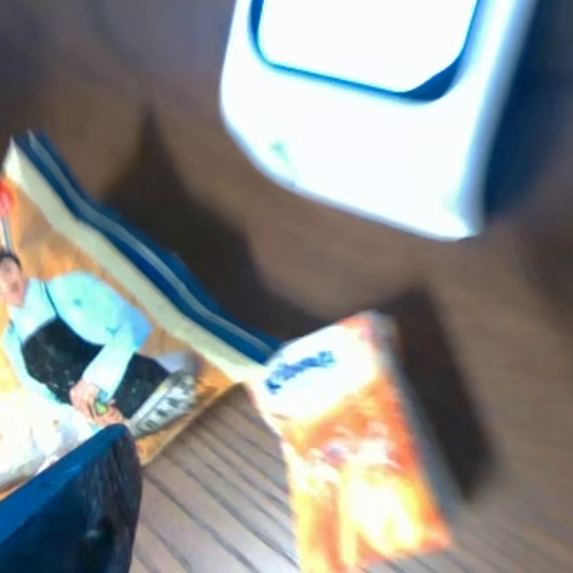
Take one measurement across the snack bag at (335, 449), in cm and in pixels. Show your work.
Real span ≈ 4.6 cm
Opposite edges: (287, 463), (422, 425)
Span in pixels = √((422 − 287)² + (463 − 425)²) = 140 px
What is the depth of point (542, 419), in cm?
18.4
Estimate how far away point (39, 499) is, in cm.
6.7
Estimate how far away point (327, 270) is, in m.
0.22
